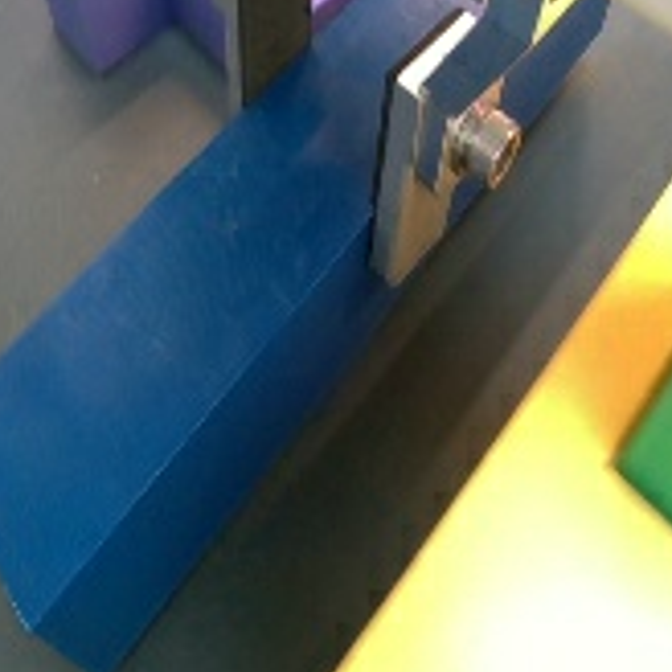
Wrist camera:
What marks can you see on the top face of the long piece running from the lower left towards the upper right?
Faint, light scratches
How much larger is the depth of the spot at pixel (2,637) than that of the spot at pixel (616,571)? Measure in m. Digits only.
0.045
Do you think the spot at pixel (145,22) or the spot at pixel (321,518) is closer to the camera?
spot at pixel (321,518)
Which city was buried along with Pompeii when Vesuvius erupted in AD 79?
Herculaneum
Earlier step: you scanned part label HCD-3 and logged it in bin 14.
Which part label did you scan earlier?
HCD-3
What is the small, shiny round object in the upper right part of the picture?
It looks like the head of a metal bolt.
Tell me the distance from the viewpoint to the blue bar at (190,387). Measure in m. Digits only.
0.130
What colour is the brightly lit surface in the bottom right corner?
It is yellow, fading to nearly white where the light is strongest.
How far away does the spot at pixel (51,75) sit from the point where this was shot? Measure in m. Digits only.
0.212
